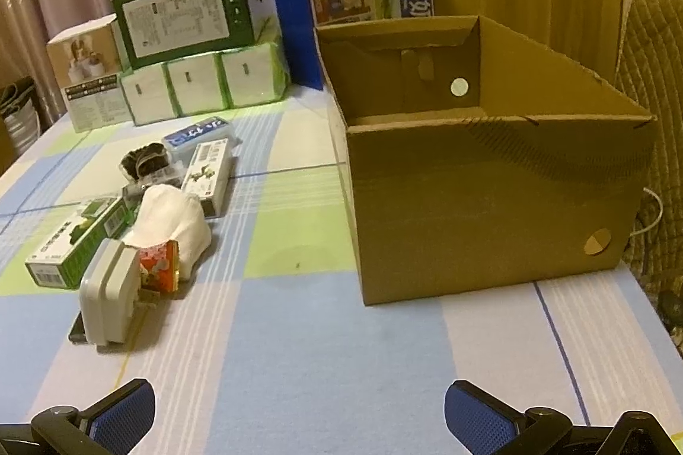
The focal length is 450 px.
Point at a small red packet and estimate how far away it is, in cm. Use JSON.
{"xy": [159, 268], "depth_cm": 33.7}
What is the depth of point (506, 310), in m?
0.29
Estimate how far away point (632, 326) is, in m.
0.25
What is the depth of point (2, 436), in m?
0.07
